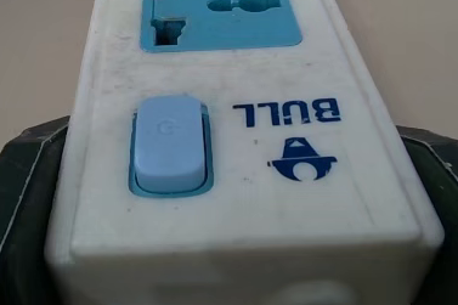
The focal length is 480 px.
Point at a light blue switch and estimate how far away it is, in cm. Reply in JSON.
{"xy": [169, 148], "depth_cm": 7.0}
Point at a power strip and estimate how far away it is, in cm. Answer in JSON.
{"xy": [242, 197], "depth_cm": 6.8}
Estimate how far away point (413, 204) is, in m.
0.07
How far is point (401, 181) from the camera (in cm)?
6.8
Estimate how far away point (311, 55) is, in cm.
8.9
